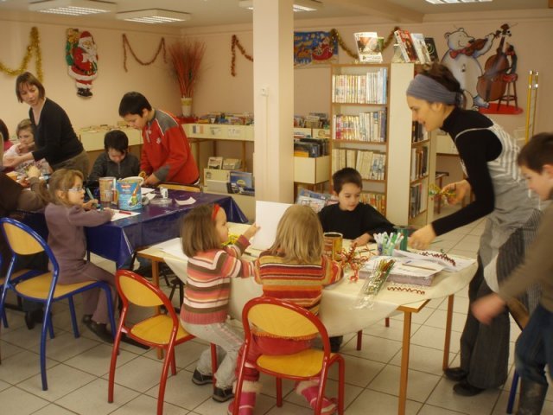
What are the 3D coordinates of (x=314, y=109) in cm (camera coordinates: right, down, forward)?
(60, -153, 914)

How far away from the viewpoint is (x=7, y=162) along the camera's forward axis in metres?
4.71

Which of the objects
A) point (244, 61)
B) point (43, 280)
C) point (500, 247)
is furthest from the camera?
point (244, 61)

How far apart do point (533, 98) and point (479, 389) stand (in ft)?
18.4

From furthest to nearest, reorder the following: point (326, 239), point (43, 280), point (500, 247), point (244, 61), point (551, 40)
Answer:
1. point (244, 61)
2. point (551, 40)
3. point (43, 280)
4. point (326, 239)
5. point (500, 247)

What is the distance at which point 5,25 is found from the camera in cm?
751

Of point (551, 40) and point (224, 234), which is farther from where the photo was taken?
point (551, 40)

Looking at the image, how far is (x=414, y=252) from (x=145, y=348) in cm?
171

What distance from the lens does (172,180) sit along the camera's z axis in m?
4.56

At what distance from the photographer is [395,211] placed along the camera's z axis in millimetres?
5891

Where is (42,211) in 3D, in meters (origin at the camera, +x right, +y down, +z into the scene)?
(-1.48, 0.02, 3.72)

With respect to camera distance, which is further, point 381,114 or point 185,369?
point 381,114

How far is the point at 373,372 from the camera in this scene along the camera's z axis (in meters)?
3.24

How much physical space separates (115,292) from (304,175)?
266 centimetres

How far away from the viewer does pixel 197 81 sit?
1025 cm

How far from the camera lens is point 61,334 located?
3.79 m

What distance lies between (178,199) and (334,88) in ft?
8.17

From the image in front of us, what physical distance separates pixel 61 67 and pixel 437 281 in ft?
23.4

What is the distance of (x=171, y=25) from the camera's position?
9.84m

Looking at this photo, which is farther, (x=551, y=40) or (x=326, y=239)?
(x=551, y=40)

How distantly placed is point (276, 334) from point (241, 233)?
1.11 m

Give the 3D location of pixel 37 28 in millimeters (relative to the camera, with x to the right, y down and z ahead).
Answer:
(-3218, -2415, 7883)

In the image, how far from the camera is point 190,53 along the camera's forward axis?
393 inches
